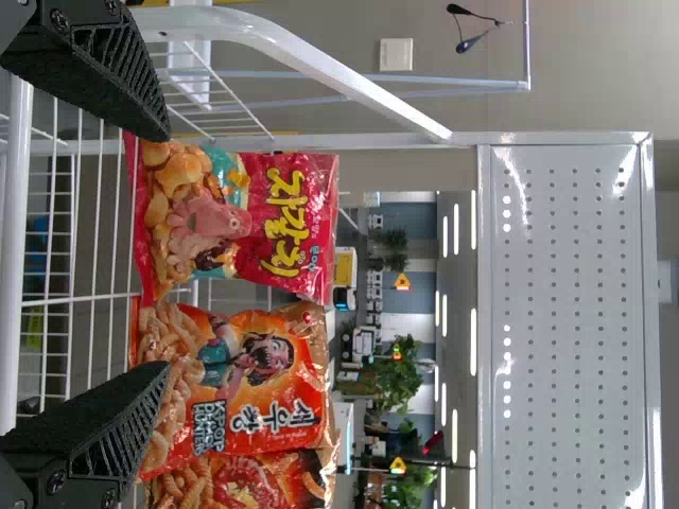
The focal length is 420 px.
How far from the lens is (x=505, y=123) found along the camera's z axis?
1463 mm

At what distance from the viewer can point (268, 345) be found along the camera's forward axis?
1.443 ft

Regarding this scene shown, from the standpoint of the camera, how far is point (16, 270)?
27.0 centimetres

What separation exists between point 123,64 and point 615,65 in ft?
5.72

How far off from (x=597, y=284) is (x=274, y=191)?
374mm

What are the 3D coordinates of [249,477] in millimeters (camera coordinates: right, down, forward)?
(-93, 238, 432)

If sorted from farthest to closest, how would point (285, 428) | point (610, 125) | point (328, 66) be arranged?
point (610, 125) > point (285, 428) > point (328, 66)

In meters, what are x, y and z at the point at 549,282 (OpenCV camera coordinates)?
(0.237, 0.036, 0.467)

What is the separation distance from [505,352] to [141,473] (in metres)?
0.39

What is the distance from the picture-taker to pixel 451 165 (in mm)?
1663

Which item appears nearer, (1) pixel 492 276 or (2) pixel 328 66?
(2) pixel 328 66

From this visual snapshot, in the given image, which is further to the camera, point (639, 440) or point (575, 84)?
point (575, 84)

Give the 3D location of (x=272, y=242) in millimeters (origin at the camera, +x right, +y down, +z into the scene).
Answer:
(-68, -8, 430)

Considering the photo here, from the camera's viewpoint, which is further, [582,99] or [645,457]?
[582,99]

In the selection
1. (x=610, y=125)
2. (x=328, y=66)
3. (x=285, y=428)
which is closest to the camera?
(x=328, y=66)

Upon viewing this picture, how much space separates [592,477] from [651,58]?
4.956 feet

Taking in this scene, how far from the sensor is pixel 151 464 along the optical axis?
37.6 centimetres

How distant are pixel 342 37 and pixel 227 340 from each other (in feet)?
4.80

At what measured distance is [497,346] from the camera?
471 mm

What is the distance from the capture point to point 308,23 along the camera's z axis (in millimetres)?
1601

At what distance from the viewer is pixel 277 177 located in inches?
17.75

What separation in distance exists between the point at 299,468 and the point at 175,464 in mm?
135

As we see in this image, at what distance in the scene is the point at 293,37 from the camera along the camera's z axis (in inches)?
11.37
